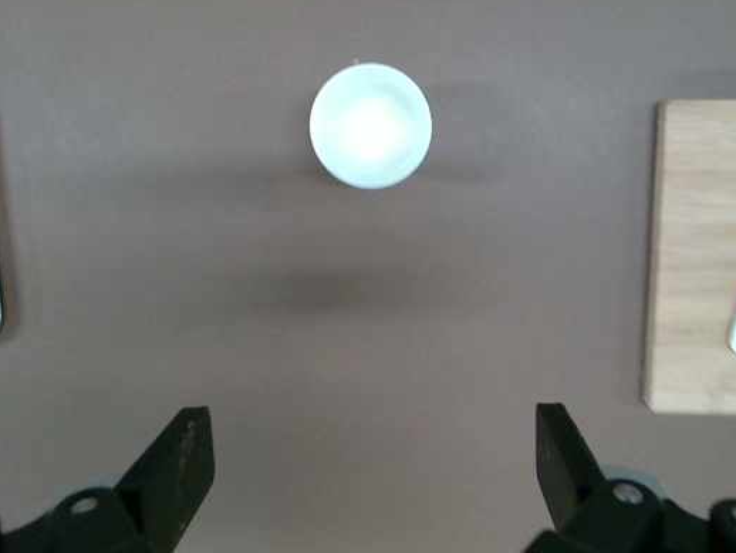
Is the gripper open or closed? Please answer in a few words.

The gripper is open.

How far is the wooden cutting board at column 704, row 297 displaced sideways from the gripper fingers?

233 millimeters to the right

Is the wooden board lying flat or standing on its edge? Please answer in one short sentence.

The wooden board is lying flat.

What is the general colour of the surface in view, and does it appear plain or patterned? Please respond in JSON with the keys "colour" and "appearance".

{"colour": "greyish brown", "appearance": "plain"}

